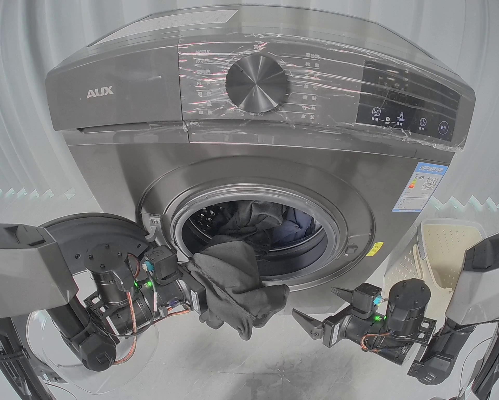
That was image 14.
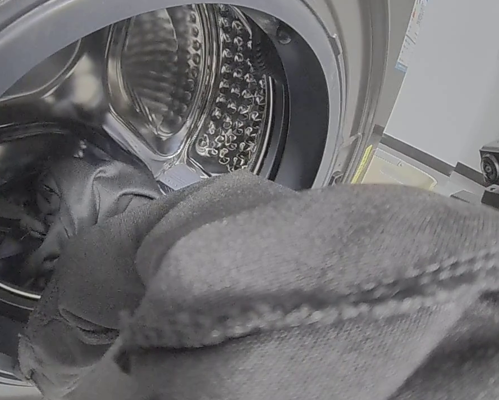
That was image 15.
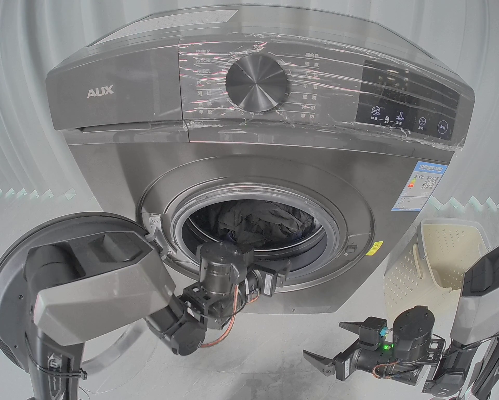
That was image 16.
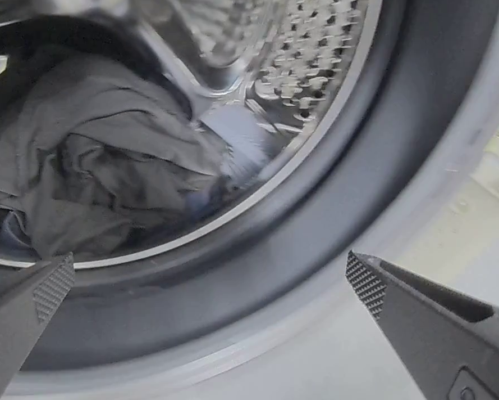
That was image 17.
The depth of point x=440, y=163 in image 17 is 140 millimetres.
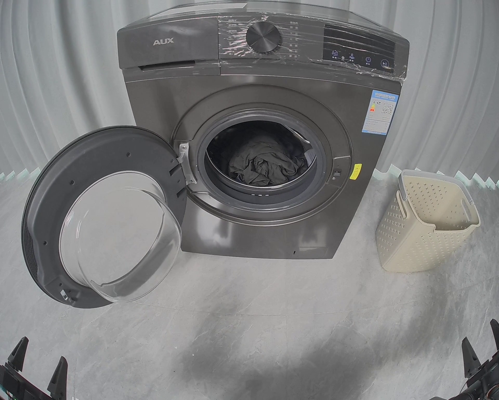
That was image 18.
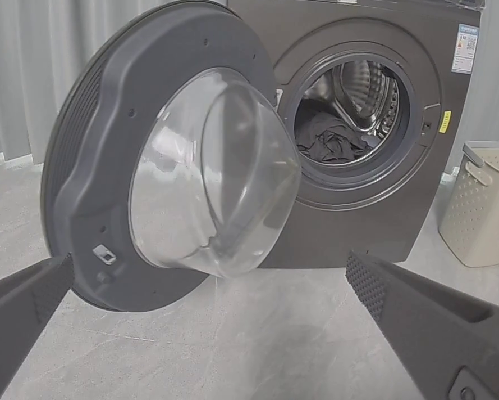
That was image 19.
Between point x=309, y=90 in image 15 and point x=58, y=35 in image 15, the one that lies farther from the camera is point x=309, y=90 in image 15.
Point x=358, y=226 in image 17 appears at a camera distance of 176 millimetres.
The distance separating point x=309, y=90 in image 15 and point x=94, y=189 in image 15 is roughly 234 millimetres.
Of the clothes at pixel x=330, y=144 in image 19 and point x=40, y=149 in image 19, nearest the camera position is the clothes at pixel x=330, y=144 in image 19.
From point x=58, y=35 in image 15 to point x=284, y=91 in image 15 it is 217 millimetres.
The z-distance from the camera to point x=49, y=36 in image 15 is 63 millimetres.
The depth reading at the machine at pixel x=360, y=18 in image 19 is 490 millimetres.
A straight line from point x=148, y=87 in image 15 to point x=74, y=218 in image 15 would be 241 millimetres long.
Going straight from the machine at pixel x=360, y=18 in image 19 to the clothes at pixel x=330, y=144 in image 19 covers 357 millimetres.
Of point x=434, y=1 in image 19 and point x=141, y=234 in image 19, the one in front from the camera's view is point x=141, y=234 in image 19.
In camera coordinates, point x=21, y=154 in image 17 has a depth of 165 millimetres.
